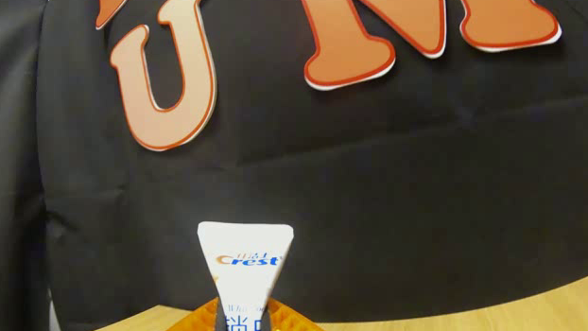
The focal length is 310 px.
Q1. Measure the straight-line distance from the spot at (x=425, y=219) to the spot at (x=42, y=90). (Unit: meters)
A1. Approx. 0.97 m.

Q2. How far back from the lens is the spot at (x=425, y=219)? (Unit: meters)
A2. Approx. 0.37 m.

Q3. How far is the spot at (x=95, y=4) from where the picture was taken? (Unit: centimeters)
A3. Approx. 62 cm.

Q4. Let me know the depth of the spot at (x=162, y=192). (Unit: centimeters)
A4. Approx. 55 cm.

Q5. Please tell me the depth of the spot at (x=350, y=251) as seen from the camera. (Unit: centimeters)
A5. Approx. 42 cm.

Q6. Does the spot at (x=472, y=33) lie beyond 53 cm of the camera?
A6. Nope.

